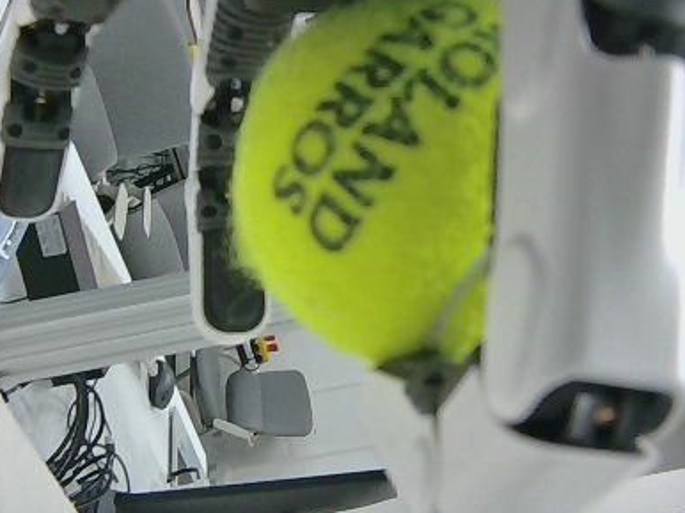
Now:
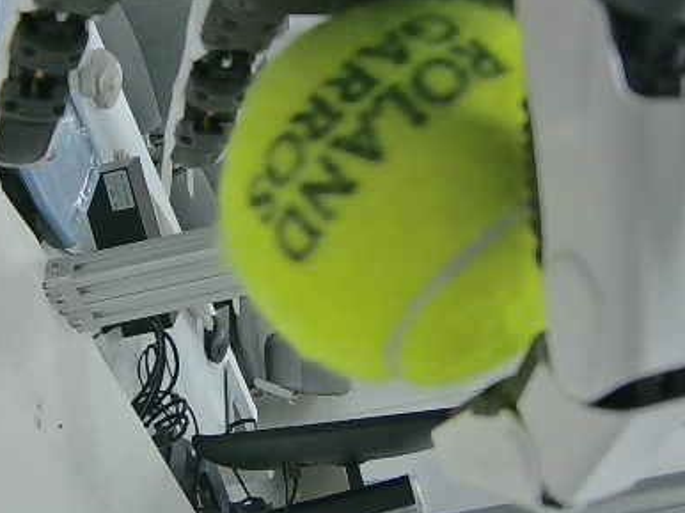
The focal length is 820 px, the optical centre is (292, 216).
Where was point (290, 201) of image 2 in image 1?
moved
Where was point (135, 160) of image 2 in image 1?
[71, 204]
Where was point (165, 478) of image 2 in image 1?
out of view
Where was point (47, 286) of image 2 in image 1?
out of view
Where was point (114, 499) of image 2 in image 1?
out of view
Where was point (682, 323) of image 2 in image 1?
on the gripper
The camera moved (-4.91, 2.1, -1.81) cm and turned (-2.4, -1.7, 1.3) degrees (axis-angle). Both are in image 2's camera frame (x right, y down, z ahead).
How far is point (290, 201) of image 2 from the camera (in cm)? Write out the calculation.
Match in image 1: it moved, so can't triangulate
Depth by eye ≈ 11.0 cm
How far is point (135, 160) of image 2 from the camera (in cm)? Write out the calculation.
Match in image 1: (71, 204)
Lens distortion: small
With the camera's turn undone = (71, 204) rotated by (2.4, 1.7, -1.3) degrees = (96, 175)
Shift in x = 96 - 135 = -39 px
Pixels from centre = 96 - 292 = -196 px
Depth = (focal length · move right - pixels from centre · move ahead) / shift = (820 · (-4.91) - (-196) · (-1.81)) / (-39) = (-4026.2 - 354.76) / (-39) = -4380.96 / (-39) = 112.3 cm
